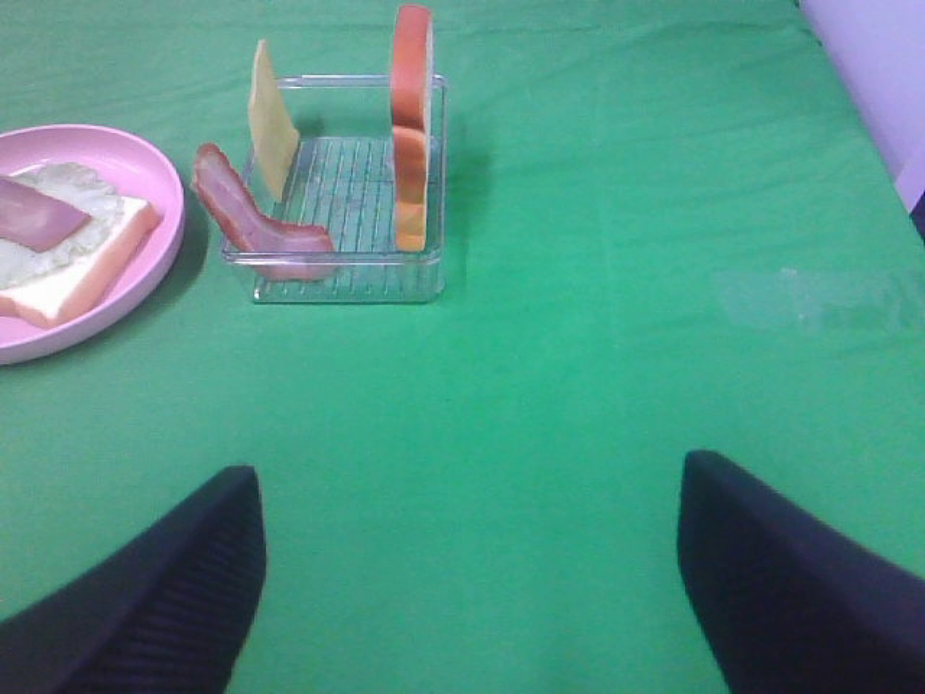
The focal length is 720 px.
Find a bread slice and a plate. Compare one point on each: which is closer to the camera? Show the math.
Bread slice: at (62, 295), depth: about 43.8 cm
Plate: at (126, 159), depth: about 52.9 cm
Depths: 43.8 < 52.9
Closer: bread slice
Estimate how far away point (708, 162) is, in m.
0.55
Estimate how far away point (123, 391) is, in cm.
42.2
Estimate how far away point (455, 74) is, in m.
0.63
